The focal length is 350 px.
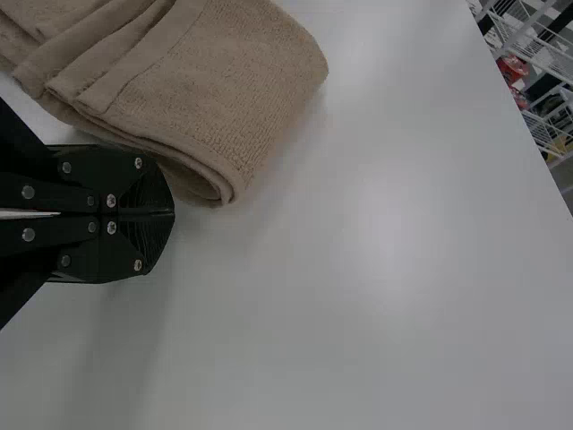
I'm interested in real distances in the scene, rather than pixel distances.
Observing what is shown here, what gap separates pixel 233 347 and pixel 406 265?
145 millimetres

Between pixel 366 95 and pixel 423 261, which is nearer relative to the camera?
pixel 423 261

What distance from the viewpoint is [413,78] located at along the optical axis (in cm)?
42.2

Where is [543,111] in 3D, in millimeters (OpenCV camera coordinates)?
(1421, -572, 1966)

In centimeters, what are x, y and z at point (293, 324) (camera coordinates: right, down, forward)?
(0.2, 6.5, 20.6)

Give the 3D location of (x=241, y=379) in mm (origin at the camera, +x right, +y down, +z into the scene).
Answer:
(-25, 86, 180)

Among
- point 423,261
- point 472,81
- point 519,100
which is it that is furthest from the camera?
point 519,100

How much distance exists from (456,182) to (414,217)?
8.5 cm

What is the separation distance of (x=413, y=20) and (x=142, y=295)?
1.759 feet

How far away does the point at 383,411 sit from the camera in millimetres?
200

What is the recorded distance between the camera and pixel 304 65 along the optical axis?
296 mm

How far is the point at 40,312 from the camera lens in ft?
0.54

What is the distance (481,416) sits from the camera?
0.733 feet

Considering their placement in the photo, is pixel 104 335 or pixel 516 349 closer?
pixel 104 335

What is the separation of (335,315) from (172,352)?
9.8 centimetres

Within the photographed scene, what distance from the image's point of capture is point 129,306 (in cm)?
17.7

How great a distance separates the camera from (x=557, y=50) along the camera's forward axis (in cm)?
145.7

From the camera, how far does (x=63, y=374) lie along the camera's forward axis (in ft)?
0.51

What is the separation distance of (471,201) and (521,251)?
0.06 metres

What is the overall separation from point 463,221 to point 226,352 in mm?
241

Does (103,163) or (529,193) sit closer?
(103,163)

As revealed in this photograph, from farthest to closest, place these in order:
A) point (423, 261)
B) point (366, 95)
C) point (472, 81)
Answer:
point (472, 81) > point (366, 95) > point (423, 261)

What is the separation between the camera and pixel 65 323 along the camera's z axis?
0.17 m
